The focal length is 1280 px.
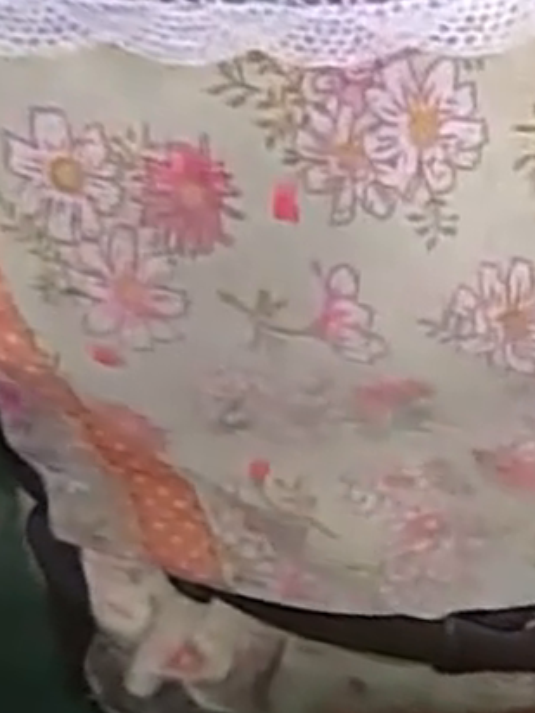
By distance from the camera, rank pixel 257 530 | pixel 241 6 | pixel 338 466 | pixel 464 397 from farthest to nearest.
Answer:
pixel 257 530 → pixel 338 466 → pixel 464 397 → pixel 241 6

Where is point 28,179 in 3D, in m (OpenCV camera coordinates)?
(-0.042, -0.031, 0.241)

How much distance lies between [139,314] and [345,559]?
93 mm

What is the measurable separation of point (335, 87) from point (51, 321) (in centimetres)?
7.3

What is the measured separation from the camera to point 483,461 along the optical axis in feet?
0.943

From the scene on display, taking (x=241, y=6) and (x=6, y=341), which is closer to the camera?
(x=241, y=6)

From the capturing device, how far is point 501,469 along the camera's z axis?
11.41 inches

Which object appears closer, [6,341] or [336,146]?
[336,146]

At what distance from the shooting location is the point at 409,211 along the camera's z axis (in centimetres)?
23.3

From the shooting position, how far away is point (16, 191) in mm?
243

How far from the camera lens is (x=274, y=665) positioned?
15.86 inches

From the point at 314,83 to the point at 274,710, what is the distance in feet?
0.796

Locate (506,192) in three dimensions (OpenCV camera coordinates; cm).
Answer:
(4.3, -2.9, 23.3)

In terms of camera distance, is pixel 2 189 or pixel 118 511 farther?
pixel 118 511

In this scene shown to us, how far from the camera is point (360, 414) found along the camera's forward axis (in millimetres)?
271

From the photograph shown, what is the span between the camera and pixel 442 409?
0.880ft

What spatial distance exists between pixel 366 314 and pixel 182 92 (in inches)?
1.99

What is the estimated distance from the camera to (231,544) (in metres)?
0.350

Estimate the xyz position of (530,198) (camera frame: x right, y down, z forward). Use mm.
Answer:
(47, -28, 234)

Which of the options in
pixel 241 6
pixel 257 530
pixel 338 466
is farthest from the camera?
pixel 257 530

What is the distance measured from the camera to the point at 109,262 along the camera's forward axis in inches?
9.70

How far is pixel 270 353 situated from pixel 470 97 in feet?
0.200
